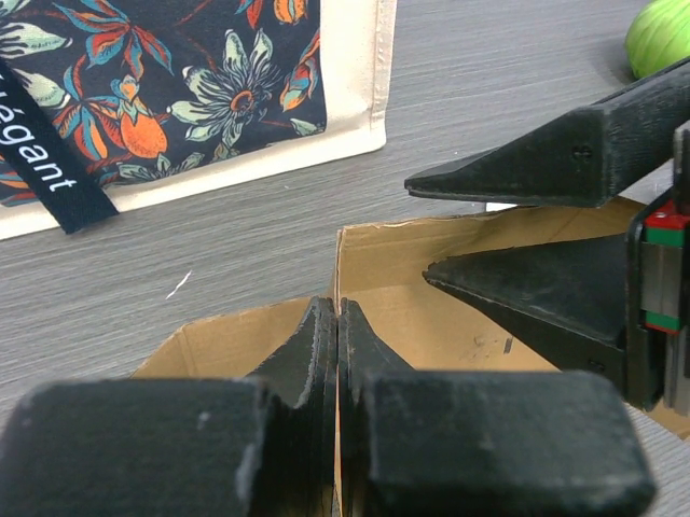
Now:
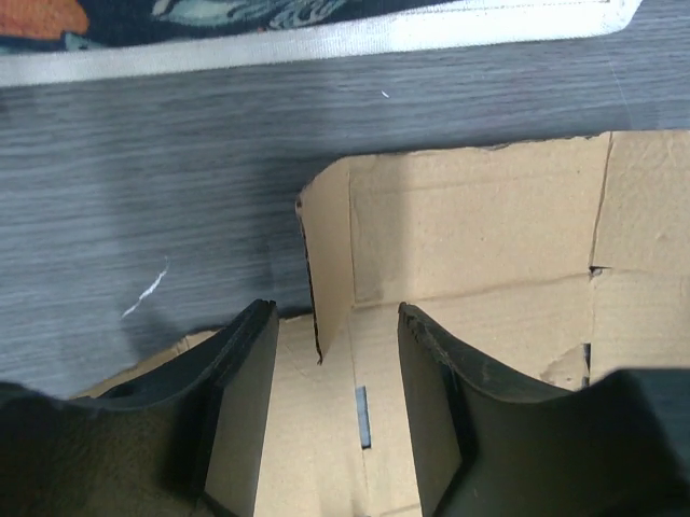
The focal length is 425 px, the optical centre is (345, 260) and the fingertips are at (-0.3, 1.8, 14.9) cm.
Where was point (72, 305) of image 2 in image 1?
[142, 295]
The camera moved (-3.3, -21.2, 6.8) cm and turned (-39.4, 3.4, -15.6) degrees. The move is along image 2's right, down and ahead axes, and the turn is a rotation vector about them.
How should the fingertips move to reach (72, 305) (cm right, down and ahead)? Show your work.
In image 1: (142, 295)
Lens distortion: small
Corrected for the turn = (142, 295) rotated by (39.4, -3.4, 15.6) degrees = (94, -124)
Parallax in y = -124 - 305 = -429 px
Pixels from centre = -124 - 260 = -384 px
Depth = (focal length × move down - pixels from centre × move ahead) / parallax = (425 × (-21.2) - (-384) × 6.8) / (-429) = (-9010 - (-2611.2)) / (-429) = -6398.8 / (-429) = 14.9 cm
Right of the camera = (x - centre x) × depth / focal length = (72 - 345) × 14.9 / 425 = -9.6 cm
Down from the camera = (y - centre y) × depth / focal length = (305 - 260) × 14.9 / 425 = 1.6 cm
Offset = (right, down, depth) - fingertips = (-9.6, 1.6, 14.9) - (-0.3, 1.8, 14.9) = (-9.3, -0.2, 0.0) cm
Between the fingers? no
